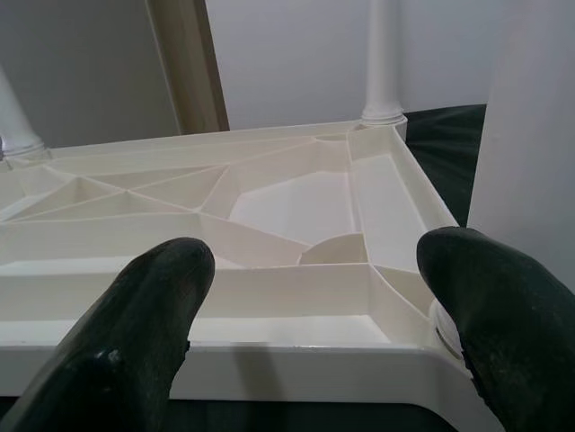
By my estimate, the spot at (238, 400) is 5.9 inches from the camera.
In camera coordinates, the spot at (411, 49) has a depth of 17.8 inches.
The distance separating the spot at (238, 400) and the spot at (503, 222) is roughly 4.8 inches.
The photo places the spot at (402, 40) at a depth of 17.8 inches.
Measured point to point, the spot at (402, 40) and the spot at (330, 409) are 17.4 inches apart.
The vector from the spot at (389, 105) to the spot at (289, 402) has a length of 16.1 inches.
